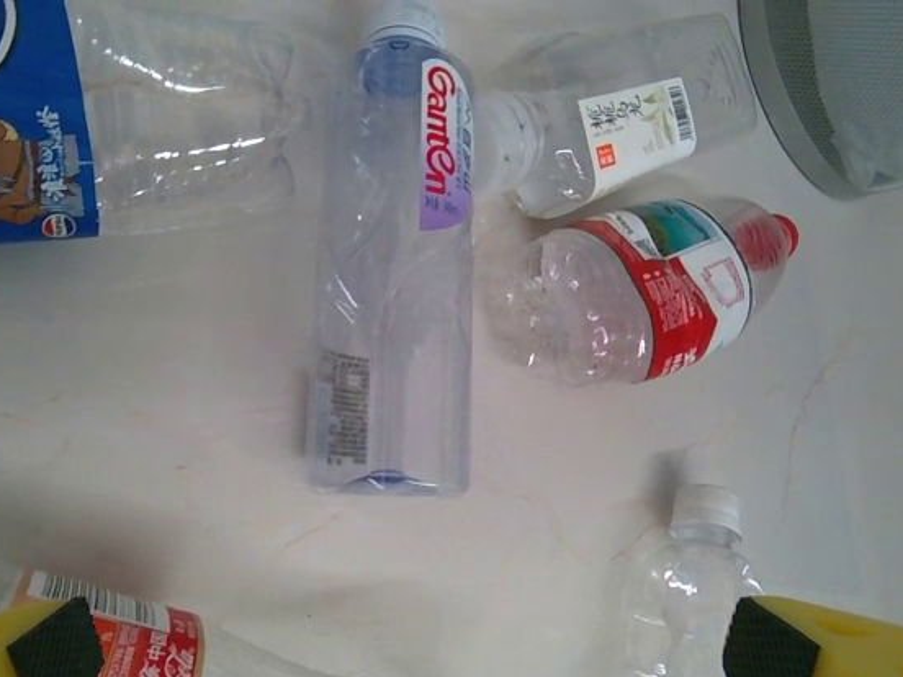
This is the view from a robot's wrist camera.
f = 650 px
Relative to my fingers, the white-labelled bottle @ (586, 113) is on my right.
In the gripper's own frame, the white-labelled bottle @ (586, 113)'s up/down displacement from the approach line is 6.1 cm up.
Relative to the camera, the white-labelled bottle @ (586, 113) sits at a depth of 26.7 cm.
